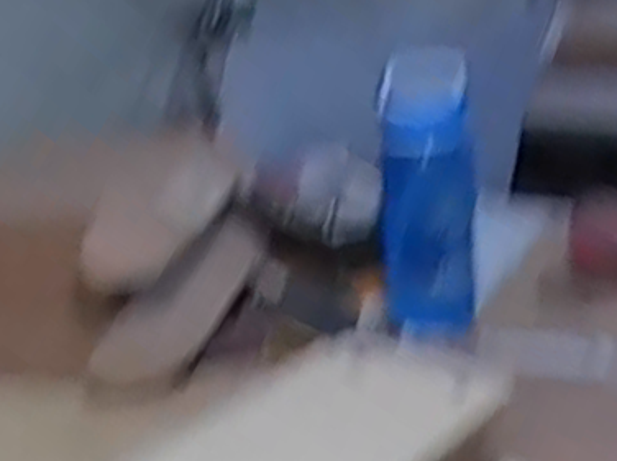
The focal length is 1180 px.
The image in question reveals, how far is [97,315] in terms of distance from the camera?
1.181 metres

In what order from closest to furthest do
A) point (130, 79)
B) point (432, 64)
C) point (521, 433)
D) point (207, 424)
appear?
point (521, 433)
point (207, 424)
point (432, 64)
point (130, 79)

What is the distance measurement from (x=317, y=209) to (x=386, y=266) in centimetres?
24.3

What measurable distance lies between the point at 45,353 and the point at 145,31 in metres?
0.593

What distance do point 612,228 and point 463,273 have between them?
0.272 metres

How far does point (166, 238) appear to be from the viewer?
4.110 ft

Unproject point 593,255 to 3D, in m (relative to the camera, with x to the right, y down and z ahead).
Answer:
(0.376, 0.033, 1.541)

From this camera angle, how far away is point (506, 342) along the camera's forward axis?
1247 mm

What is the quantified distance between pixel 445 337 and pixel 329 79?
950 mm

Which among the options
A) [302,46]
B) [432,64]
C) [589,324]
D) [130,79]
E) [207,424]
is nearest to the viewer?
[207,424]

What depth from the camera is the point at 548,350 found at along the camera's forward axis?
122.7cm

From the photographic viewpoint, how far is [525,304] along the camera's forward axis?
4.888ft

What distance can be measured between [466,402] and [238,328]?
1.871 ft

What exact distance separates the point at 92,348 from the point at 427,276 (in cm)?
38.1

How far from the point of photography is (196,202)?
4.375 feet

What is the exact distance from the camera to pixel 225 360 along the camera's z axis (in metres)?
1.229

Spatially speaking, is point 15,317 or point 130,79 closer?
point 15,317

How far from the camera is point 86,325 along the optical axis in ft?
3.957

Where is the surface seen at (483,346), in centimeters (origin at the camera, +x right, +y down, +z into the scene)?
(18.7, 12.5, 126.1)

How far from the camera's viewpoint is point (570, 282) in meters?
1.509

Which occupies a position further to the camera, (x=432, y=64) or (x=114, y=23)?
(x=114, y=23)

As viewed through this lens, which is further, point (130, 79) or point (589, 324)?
point (130, 79)

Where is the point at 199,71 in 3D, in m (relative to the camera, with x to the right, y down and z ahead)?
(-0.157, -0.231, 1.731)
